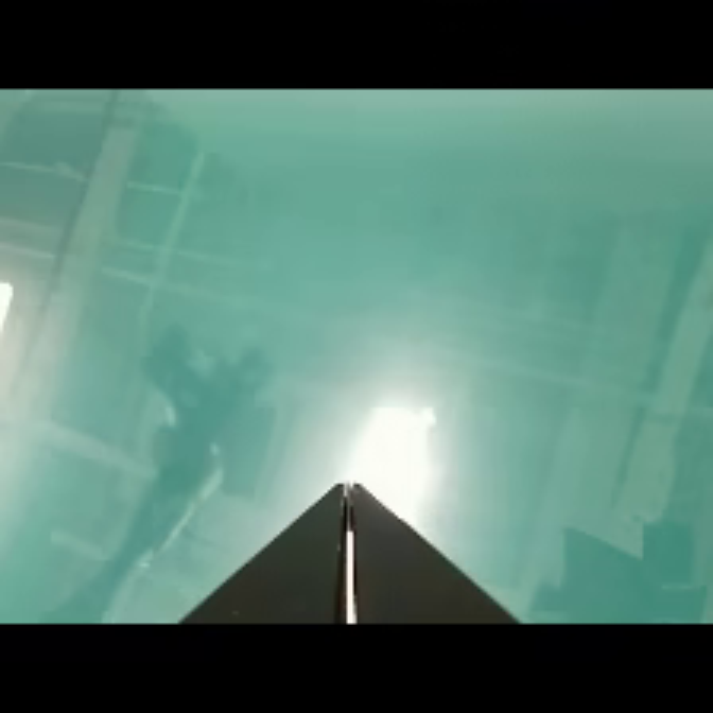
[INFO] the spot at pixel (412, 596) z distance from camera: 11.3 centimetres
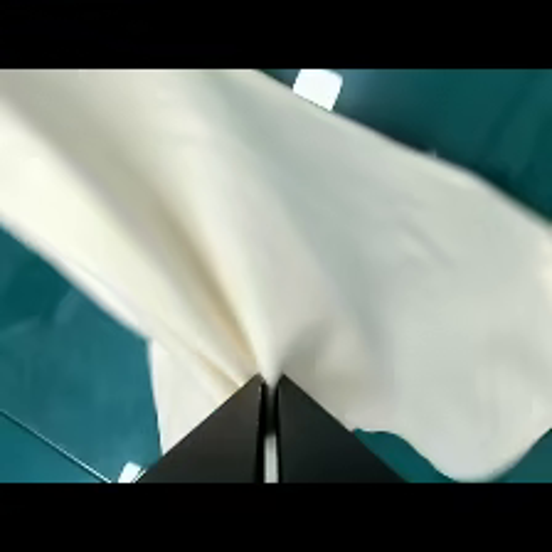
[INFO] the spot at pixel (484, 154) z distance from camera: 29.8 centimetres
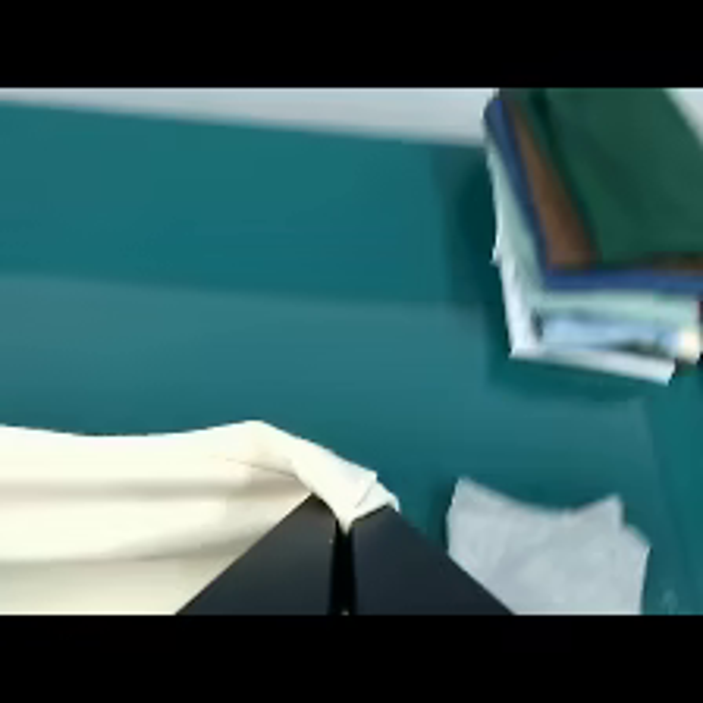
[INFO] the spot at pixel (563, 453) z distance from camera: 69.9 centimetres
